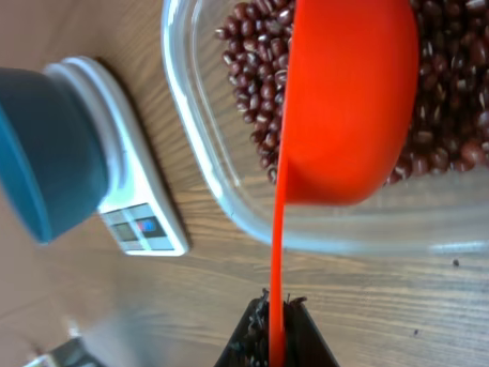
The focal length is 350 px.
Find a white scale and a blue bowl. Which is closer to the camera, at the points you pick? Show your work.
White scale: pixel (136, 212), depth ≈ 36.3 cm
Blue bowl: pixel (29, 119), depth ≈ 26.2 cm
Comparison: 26.2 < 36.3
Answer: blue bowl
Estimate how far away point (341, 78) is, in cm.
9.0
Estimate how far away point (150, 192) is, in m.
0.33
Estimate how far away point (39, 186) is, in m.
0.27
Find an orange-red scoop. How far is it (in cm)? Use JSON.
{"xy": [350, 91], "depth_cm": 9.0}
